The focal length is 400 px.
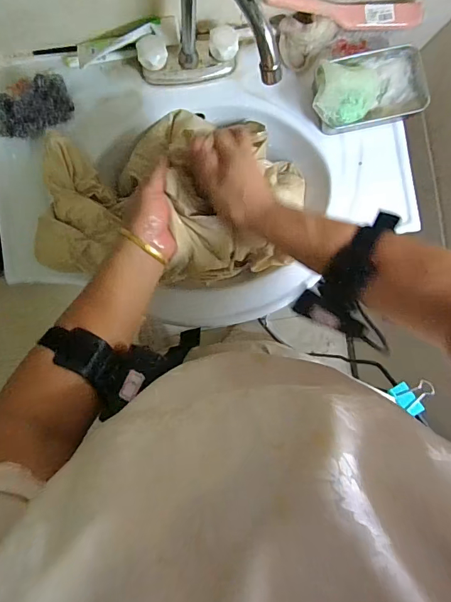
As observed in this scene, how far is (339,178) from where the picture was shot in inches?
23.07

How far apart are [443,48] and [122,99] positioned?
541 mm

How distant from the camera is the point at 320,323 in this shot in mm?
391

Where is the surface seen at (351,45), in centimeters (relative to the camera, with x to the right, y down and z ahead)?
(18.7, -38.3, 57.8)

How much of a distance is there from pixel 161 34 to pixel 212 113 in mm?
130

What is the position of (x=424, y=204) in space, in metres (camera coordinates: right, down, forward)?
(0.398, -0.199, 0.814)

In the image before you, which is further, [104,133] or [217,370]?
[104,133]

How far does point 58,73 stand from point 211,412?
1.758 feet

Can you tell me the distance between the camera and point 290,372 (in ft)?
1.121

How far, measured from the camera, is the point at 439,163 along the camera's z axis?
2.461 feet

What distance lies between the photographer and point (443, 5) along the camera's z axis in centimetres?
57.6

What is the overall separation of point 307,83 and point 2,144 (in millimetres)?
451

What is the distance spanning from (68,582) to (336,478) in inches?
4.88

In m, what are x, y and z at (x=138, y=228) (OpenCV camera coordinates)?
(-0.090, -0.076, 0.403)

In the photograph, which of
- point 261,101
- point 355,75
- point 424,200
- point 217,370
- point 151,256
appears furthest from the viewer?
point 424,200

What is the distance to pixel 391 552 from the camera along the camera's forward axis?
169 mm

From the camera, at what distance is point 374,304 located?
370mm

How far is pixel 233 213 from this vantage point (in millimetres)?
387

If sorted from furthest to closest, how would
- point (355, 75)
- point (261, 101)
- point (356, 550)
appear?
1. point (261, 101)
2. point (355, 75)
3. point (356, 550)

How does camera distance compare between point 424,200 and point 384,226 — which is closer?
point 384,226

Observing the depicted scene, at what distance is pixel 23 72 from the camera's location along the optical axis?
0.550 metres

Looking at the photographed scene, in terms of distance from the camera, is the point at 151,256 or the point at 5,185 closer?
the point at 151,256

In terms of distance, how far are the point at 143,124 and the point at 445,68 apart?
20.56 inches
